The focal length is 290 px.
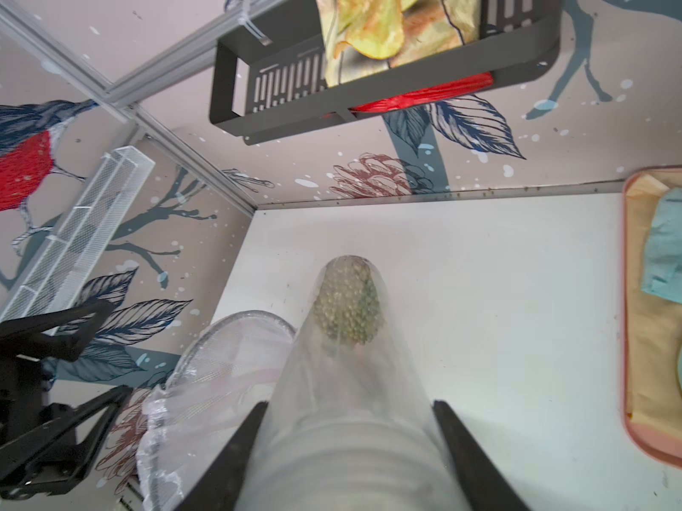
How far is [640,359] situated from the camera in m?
0.351

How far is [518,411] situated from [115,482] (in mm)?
892

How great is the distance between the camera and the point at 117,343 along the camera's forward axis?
69.0 centimetres

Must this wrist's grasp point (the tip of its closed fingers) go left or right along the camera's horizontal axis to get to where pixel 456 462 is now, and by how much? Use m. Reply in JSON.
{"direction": "right", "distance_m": 0.025}

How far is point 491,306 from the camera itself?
0.476 m

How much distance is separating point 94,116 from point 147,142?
0.102 m

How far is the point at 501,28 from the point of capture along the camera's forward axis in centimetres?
25.6

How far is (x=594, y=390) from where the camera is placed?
1.228ft

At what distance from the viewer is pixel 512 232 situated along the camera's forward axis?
1.662 feet

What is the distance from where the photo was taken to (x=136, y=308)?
0.720 m

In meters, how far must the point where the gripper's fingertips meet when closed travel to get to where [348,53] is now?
0.303

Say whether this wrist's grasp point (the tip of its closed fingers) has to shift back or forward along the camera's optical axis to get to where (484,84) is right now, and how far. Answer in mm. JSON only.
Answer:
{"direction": "forward", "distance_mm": 158}

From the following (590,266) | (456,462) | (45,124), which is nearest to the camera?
(456,462)

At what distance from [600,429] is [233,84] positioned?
0.663 metres

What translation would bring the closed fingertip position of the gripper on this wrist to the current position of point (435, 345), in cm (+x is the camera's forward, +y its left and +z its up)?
(39.8, -16.2, -9.6)

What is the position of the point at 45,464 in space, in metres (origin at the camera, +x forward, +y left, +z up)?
(0.217, 0.216, -0.143)

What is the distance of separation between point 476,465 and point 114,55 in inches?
31.25

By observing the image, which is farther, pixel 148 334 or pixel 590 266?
pixel 148 334

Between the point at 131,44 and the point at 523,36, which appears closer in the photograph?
the point at 523,36

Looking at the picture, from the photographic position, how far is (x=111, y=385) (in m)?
0.685

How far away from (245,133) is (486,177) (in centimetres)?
45.5

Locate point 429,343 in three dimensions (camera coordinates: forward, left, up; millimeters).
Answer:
(500, -157, -144)

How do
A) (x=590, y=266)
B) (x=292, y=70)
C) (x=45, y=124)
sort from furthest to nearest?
(x=45, y=124) > (x=590, y=266) > (x=292, y=70)

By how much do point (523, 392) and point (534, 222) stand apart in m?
0.265

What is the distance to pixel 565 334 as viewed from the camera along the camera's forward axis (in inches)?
16.23

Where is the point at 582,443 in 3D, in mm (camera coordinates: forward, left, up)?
(361, -311, -225)
